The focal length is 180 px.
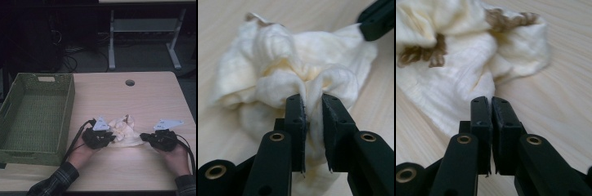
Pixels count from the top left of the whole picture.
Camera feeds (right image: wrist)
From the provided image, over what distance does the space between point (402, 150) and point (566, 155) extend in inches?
4.82

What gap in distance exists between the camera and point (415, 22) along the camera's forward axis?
133mm

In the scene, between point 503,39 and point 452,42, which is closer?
point 452,42

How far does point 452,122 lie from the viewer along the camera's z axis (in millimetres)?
125

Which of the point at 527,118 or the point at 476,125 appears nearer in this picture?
the point at 476,125

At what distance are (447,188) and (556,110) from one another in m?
0.128

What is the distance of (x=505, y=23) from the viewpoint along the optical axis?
14.8 cm

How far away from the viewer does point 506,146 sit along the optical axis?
2.90 inches

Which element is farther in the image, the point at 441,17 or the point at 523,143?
the point at 441,17

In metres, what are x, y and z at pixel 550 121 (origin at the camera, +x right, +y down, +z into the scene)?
(0.045, 0.019, 0.151)

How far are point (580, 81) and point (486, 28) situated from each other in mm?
99

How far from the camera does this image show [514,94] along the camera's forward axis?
0.163 meters

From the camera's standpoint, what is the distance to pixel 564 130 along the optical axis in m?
0.147

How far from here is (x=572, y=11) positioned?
23.4 centimetres

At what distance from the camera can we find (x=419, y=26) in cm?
13.4

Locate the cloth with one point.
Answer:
[461, 77]

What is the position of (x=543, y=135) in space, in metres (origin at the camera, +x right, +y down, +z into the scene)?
(0.038, 0.029, 0.143)
